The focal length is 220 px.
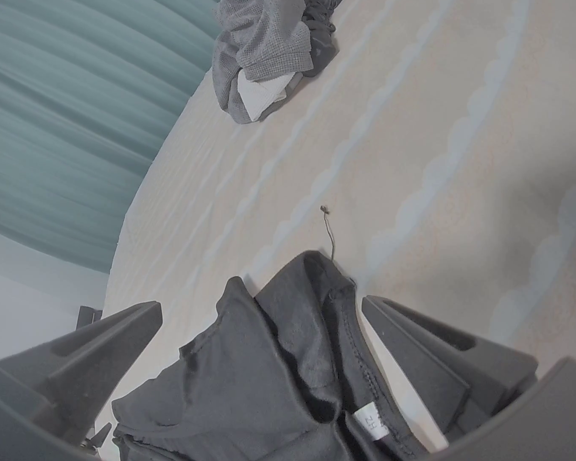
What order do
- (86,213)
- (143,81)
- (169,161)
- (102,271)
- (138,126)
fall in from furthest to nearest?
(102,271) → (86,213) → (138,126) → (143,81) → (169,161)

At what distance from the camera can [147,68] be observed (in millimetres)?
949

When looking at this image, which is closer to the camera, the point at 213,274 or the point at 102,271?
the point at 213,274

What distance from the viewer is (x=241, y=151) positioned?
0.305m

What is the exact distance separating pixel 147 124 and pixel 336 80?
60.04 inches

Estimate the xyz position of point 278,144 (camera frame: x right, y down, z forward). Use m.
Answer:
(-0.010, -0.101, 0.246)

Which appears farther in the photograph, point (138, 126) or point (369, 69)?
point (138, 126)

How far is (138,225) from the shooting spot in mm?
749

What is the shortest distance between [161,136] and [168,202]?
114.1 cm

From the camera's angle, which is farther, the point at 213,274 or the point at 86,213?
the point at 86,213

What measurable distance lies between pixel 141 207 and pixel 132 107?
838 millimetres

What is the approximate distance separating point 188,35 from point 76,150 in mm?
1172

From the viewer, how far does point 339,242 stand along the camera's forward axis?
0.159 meters

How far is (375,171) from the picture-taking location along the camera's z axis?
0.498 ft

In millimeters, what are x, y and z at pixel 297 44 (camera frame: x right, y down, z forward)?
(17, -202, 192)

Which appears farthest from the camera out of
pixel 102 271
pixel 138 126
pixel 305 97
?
pixel 102 271

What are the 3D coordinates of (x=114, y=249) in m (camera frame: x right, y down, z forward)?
(-1.773, 0.262, 1.874)

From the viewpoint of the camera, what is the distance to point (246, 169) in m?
0.280

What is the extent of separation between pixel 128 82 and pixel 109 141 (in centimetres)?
45.9

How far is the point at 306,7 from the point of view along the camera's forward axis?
0.227 metres

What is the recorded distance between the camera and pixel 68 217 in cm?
140.0

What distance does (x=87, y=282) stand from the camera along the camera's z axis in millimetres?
1822

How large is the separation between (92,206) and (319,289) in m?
2.146
